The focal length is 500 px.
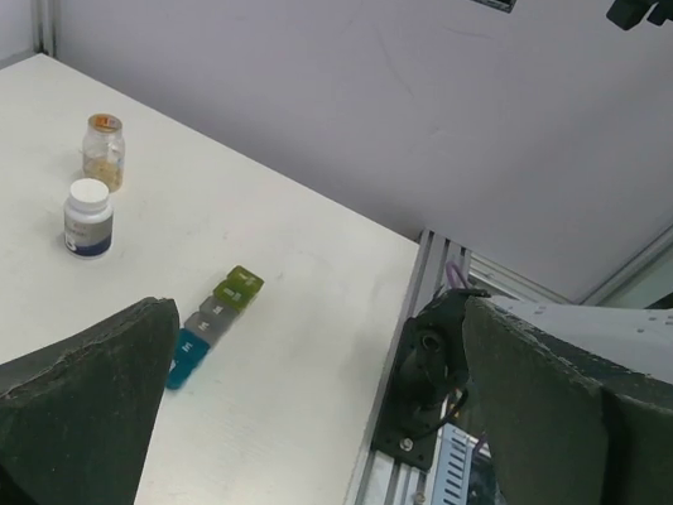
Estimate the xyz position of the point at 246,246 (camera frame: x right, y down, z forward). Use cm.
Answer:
(-12.1, -0.8, 66.4)

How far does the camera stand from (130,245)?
59.7 centimetres

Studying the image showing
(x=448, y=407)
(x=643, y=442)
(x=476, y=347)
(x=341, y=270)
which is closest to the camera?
(x=643, y=442)

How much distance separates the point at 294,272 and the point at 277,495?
285mm

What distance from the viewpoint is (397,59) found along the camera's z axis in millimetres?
686

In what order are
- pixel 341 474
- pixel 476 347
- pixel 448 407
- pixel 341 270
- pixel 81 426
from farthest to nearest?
pixel 341 270
pixel 448 407
pixel 341 474
pixel 476 347
pixel 81 426

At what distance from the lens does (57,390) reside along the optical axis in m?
0.083

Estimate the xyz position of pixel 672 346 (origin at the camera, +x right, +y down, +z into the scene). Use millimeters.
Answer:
(243, 68, 365)

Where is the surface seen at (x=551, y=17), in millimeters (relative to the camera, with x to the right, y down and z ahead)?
(260, -286, 603)

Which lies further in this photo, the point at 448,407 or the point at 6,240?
the point at 448,407

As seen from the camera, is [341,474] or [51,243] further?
[51,243]

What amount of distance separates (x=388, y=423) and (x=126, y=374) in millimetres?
484

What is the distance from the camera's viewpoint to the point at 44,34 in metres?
0.804

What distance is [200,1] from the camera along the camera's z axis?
2.338 feet

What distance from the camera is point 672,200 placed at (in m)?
0.697

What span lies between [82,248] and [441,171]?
515 millimetres

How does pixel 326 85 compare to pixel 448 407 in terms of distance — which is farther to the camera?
pixel 326 85

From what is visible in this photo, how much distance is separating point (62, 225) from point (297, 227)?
30.9 centimetres

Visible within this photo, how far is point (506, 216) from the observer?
30.91 inches

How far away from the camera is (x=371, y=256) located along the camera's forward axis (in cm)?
74.0

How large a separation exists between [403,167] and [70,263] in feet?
1.618

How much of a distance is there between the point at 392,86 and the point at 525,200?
0.870 ft

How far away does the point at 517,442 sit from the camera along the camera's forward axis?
10.8cm
